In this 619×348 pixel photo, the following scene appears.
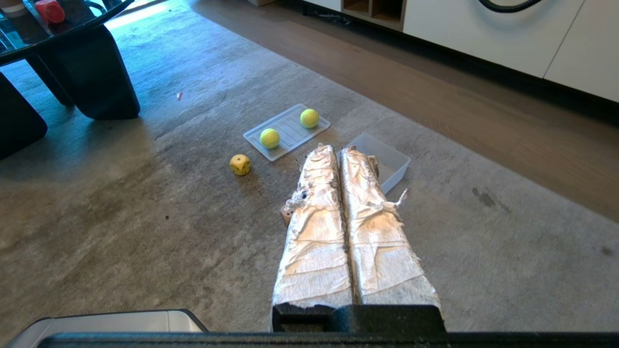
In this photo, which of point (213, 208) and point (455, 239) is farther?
point (213, 208)

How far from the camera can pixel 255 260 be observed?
798 millimetres

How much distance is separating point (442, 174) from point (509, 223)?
220 millimetres

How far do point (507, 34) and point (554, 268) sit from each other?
2.610ft

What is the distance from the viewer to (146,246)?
84.9 centimetres

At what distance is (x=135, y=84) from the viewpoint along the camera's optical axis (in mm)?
1431

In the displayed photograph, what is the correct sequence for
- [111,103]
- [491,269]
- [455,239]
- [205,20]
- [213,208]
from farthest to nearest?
[205,20]
[111,103]
[213,208]
[455,239]
[491,269]

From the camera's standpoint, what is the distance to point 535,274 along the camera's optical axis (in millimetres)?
725

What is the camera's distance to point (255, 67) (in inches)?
57.76

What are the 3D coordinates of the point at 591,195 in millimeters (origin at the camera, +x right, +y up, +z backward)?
(785, -54, -867)

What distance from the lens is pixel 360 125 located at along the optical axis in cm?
112.4

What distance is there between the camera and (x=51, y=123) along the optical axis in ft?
4.174

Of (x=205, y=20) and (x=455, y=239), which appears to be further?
(x=205, y=20)

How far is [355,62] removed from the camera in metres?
1.435

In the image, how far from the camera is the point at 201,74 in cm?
145.9

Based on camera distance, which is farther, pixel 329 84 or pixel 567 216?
pixel 329 84

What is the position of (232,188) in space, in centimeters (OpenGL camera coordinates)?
(-24.4, -3.9, -96.2)

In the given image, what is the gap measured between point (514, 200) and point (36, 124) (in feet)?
5.453

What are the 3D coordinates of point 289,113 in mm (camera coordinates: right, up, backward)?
(-84, 240, -1190)

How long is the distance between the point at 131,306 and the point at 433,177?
0.876m

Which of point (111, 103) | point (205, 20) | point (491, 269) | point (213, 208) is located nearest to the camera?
point (491, 269)

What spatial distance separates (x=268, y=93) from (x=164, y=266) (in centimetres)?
79.1

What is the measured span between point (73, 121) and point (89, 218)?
0.588 meters
